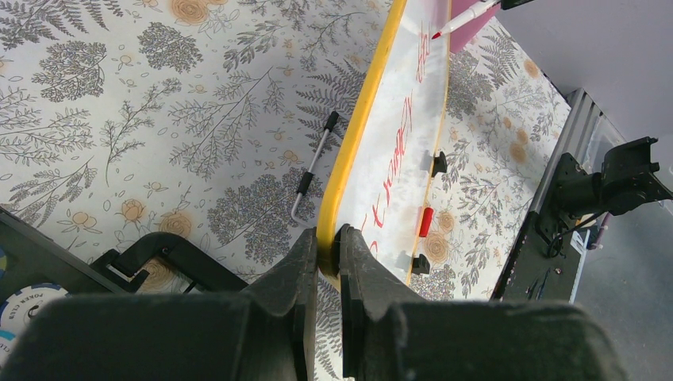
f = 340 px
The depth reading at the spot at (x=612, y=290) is 58 cm.
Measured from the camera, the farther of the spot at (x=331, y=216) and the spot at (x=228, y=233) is the spot at (x=228, y=233).
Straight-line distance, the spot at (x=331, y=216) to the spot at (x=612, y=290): 68 cm.
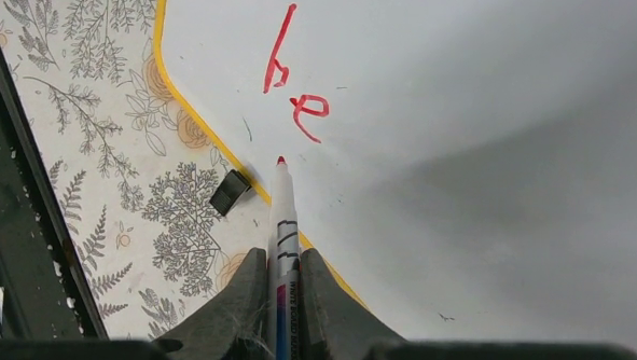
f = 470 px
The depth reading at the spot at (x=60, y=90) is 32 cm.
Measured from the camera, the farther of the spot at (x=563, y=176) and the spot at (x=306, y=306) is the spot at (x=563, y=176).
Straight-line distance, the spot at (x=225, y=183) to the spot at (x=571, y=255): 17 cm.
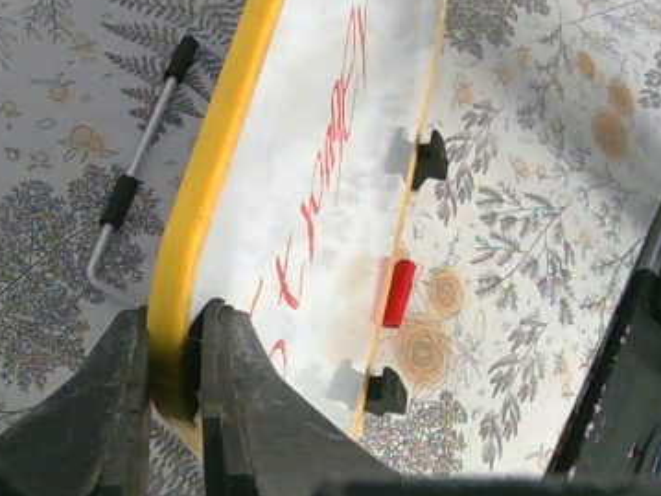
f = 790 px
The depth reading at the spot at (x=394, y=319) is 45 cm.
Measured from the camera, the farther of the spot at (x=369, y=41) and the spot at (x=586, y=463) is the spot at (x=586, y=463).
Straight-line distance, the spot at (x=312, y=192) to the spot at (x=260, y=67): 7 cm.
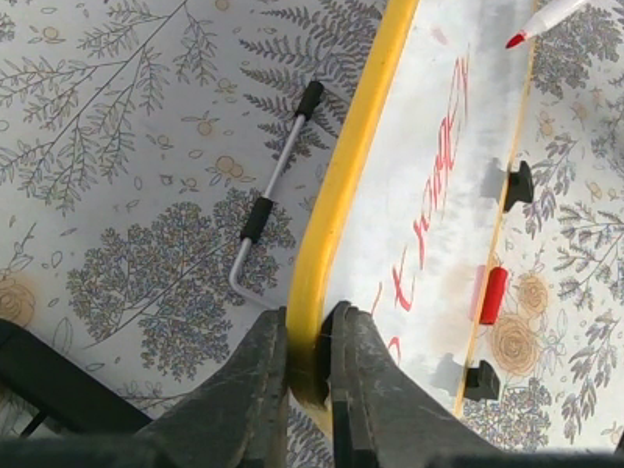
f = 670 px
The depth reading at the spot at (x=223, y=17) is 42 cm.
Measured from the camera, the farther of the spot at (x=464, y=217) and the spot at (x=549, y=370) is the spot at (x=549, y=370).
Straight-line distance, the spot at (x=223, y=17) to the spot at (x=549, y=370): 32 cm.
